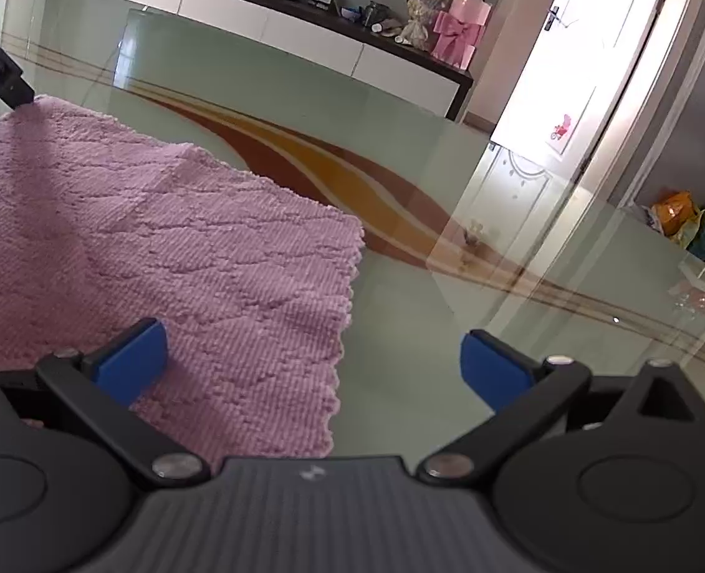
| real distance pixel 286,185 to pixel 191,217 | 0.096 m |
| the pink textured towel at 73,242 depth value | 0.176 m |
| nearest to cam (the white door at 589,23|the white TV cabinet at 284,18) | The white TV cabinet |
